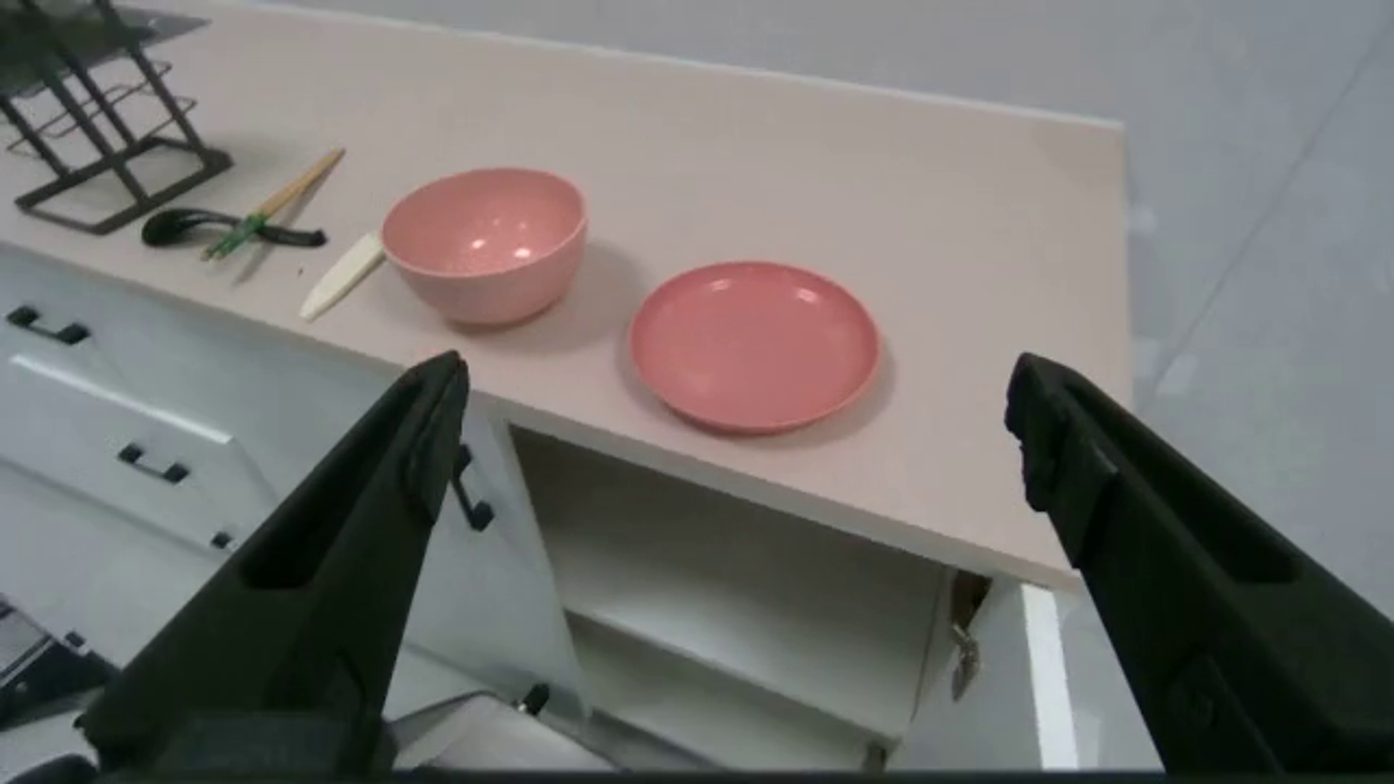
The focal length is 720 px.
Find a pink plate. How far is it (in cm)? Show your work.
Location: (752, 336)
Edges: (630, 347), (878, 347)
Span in the image = 878 - 630 = 248 px
Physical span ≈ 16.9 cm
Distance = focal length * physical span / span in the image = 720 * 16.9 / 248 = 49.1 cm
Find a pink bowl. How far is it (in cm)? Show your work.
Location: (486, 227)
Edges: (384, 246), (582, 246)
Span in the image = 582 - 384 = 198 px
Physical span ≈ 14.7 cm
Distance = focal length * physical span / span in the image = 720 * 14.7 / 198 = 53.5 cm
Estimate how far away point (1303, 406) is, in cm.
89.6
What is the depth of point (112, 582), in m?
1.296
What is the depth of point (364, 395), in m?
0.562
